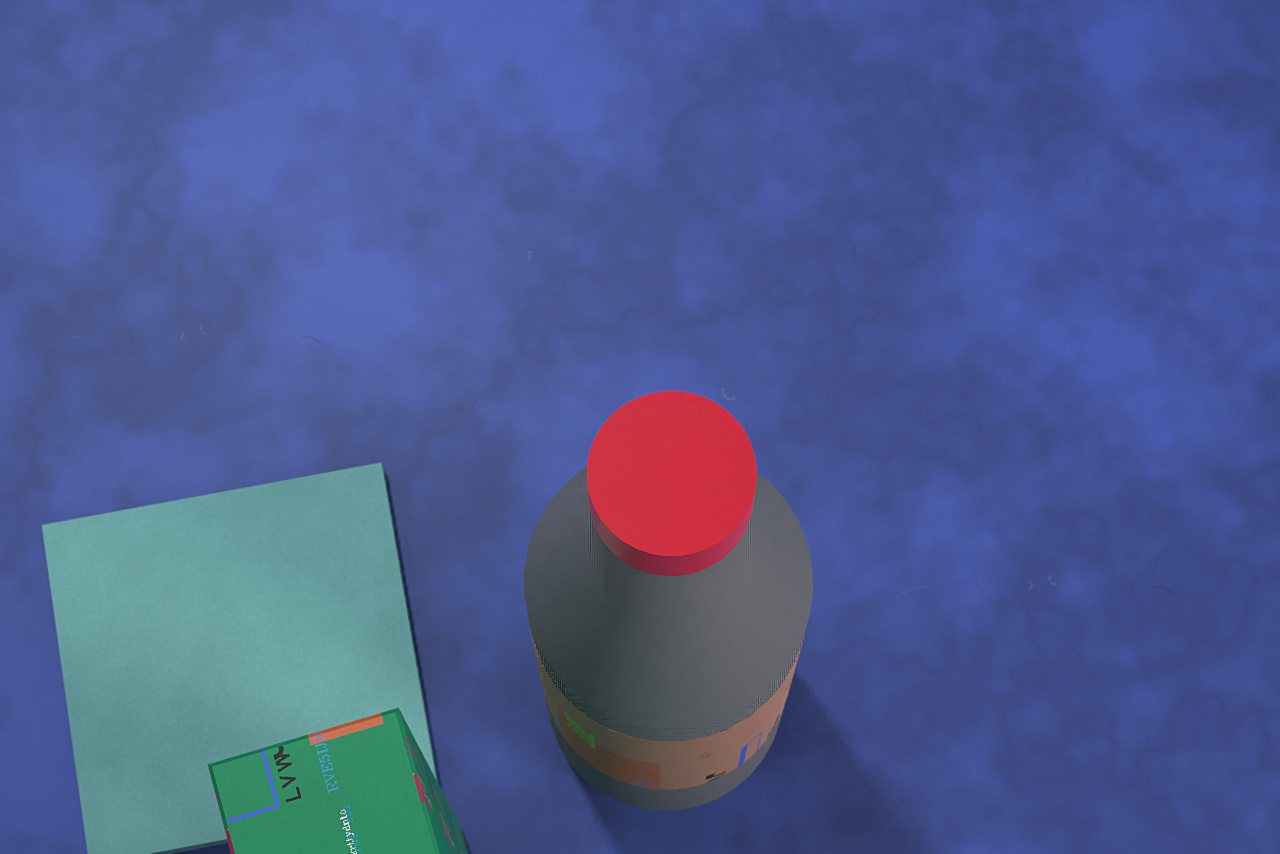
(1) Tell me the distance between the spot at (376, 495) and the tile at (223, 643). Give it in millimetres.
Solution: Around 54 mm, point to point.
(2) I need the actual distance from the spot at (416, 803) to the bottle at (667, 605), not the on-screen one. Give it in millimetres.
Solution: Roughly 60 mm.
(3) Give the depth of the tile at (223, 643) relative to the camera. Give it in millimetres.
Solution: 725 mm, roughly.
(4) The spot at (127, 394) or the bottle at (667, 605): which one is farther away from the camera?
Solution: The spot at (127, 394) is the more distant one.
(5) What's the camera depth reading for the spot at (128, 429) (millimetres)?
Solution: 747 mm.
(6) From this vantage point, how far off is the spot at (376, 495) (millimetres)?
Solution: The camera is 735 mm from the spot at (376, 495).
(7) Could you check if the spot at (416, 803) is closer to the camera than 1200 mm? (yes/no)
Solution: Yes.
